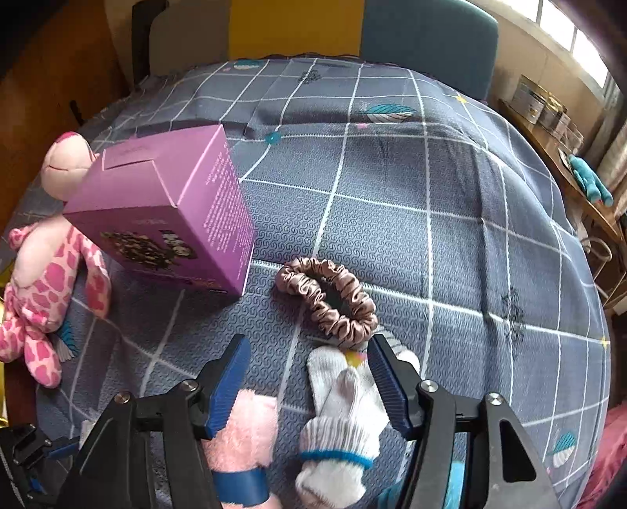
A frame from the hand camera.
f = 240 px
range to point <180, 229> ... 9.7cm
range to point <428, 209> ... 22.8cm
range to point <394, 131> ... 25.4cm
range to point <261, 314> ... 18.3cm
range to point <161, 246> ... 11.3cm
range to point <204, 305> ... 18.5cm
